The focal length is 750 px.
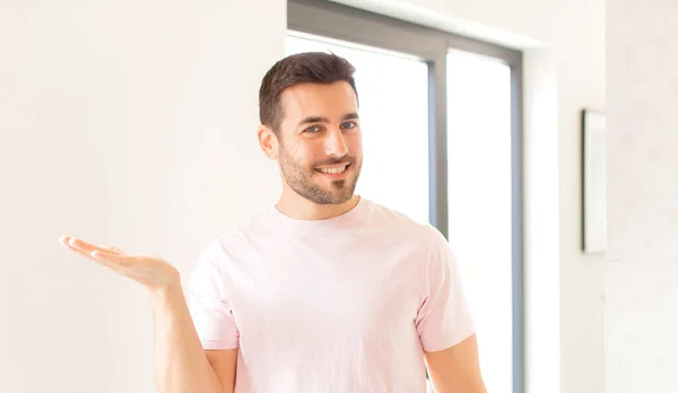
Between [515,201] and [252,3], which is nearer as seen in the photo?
[252,3]

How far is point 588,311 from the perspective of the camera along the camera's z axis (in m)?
3.31

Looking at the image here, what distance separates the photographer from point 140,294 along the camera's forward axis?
1600 millimetres

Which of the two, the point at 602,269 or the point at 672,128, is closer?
the point at 672,128

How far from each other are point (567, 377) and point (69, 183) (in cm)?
241

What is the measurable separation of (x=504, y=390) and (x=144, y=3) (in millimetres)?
2374

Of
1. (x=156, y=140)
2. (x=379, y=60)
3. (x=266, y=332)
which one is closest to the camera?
(x=266, y=332)

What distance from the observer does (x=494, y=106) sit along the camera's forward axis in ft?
10.6

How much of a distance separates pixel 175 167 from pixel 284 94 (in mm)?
466

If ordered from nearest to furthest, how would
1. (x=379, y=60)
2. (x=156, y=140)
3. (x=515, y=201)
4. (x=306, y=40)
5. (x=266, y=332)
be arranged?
(x=266, y=332) < (x=156, y=140) < (x=306, y=40) < (x=379, y=60) < (x=515, y=201)

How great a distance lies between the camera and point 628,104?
1488 millimetres

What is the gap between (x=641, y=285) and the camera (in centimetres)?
149

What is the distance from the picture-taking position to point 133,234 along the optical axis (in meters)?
1.59

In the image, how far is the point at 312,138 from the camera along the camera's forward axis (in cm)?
127

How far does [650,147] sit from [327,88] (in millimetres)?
660

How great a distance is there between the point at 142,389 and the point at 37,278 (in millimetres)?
346

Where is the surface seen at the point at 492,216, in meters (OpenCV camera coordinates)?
(0.66, 0.09, 3.24)

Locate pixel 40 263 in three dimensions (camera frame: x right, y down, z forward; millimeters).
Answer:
(-564, 127, 1424)

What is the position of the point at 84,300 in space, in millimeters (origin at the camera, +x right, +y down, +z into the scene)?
(-505, 207, 1495)

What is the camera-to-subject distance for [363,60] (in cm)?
259

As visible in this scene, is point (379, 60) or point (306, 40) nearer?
point (306, 40)

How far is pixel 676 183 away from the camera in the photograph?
57.0 inches

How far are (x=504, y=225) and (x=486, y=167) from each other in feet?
0.87
